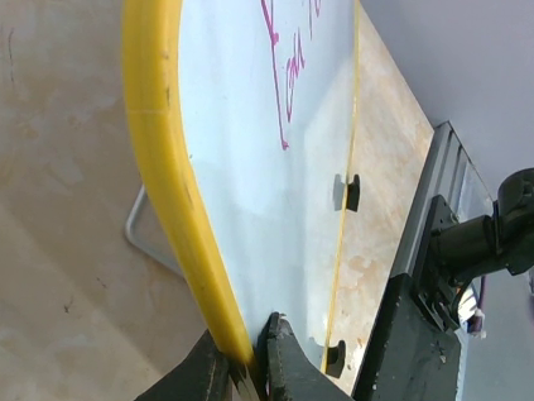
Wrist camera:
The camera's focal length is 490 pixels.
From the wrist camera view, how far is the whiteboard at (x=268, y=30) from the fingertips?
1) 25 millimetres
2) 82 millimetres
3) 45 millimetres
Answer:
2)
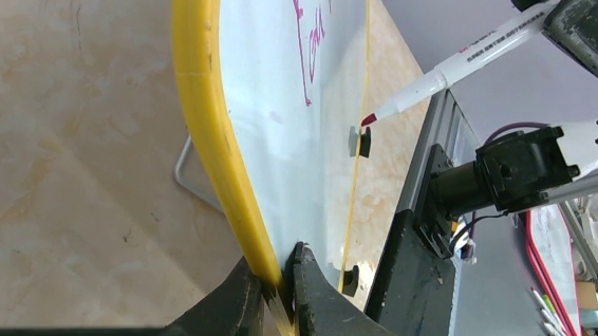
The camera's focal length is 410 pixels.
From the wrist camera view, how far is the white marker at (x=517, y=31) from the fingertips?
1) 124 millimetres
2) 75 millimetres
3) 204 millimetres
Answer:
1)
